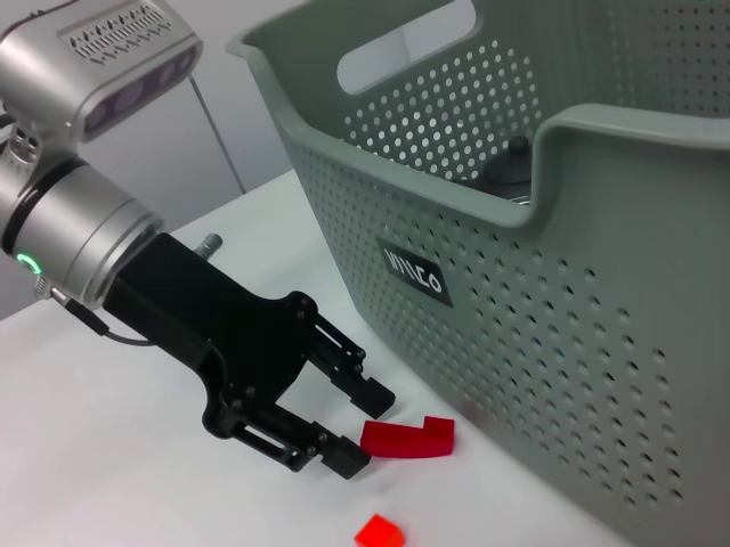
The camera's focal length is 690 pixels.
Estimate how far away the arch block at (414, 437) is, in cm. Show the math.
Real size ~ 4.8 cm
Edge pixels: (361, 437), (454, 437)
Size in the image = 454 - 361 = 93 px
Distance from the camera = focal length * real size / size in the image = 690 * 4.8 / 93 = 35.6 cm
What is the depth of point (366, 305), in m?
0.415
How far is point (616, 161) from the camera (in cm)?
16.1
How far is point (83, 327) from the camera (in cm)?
58.6
